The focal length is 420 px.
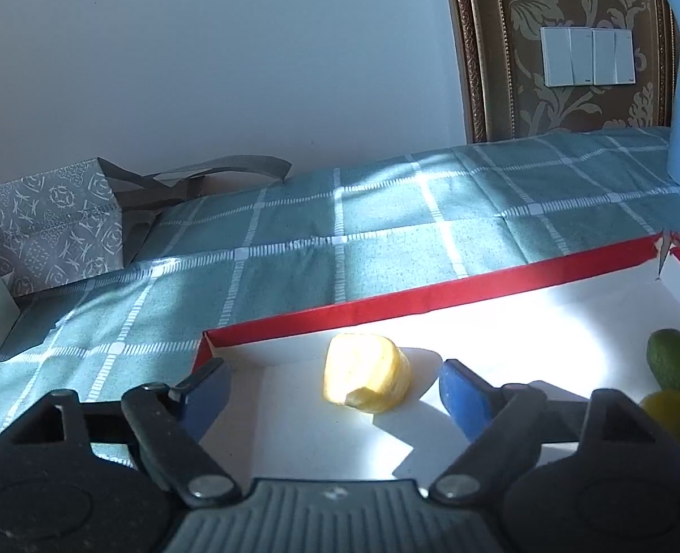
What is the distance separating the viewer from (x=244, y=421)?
223 mm

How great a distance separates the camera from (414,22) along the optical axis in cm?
52.2

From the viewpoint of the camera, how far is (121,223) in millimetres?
386

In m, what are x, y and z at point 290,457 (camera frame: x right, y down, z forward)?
(-0.025, 0.092, 0.199)

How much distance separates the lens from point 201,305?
0.33 m

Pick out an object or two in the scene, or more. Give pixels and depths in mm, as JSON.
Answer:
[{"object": "patterned bag", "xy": [37, 226], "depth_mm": 373}, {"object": "red box", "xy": [405, 300], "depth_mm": 242}]

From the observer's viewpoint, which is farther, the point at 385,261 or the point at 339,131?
the point at 339,131

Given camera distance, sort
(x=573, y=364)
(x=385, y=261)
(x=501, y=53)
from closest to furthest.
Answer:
(x=573, y=364) → (x=385, y=261) → (x=501, y=53)

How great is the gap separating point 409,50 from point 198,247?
1.349 ft

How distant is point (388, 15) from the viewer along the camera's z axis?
0.52m

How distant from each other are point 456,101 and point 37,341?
629 millimetres

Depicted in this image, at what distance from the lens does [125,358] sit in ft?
0.95

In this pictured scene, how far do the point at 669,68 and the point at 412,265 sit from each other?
2.011 feet

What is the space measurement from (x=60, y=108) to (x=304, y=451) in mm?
707

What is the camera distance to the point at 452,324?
242 millimetres

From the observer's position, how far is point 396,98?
1.928 ft

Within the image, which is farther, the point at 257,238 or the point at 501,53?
the point at 501,53

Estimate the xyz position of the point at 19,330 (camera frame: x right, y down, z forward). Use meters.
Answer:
(-0.338, 0.060, 0.349)
